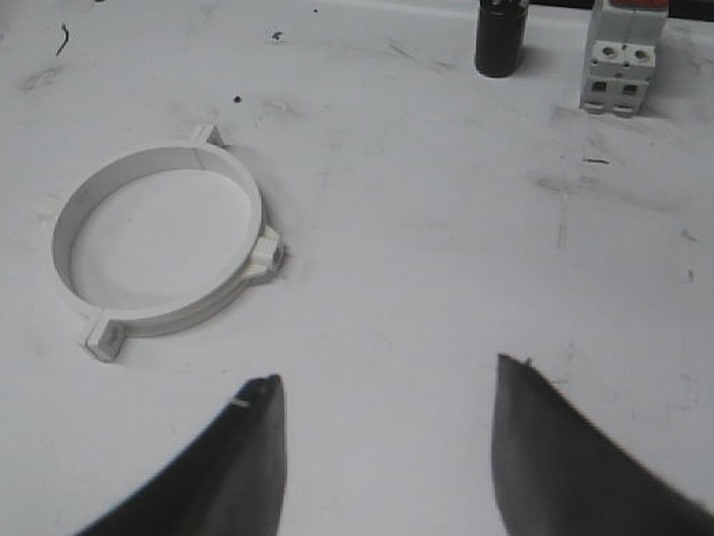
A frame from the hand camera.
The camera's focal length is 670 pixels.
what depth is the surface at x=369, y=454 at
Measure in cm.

32.6 centimetres

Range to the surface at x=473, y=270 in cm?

37.1 centimetres

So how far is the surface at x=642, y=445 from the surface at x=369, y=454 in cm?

12.7 centimetres

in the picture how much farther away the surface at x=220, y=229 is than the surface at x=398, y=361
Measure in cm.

5.3 centimetres

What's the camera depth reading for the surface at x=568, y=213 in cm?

38.3 centimetres

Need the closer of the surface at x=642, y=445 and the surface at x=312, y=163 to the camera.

The surface at x=642, y=445

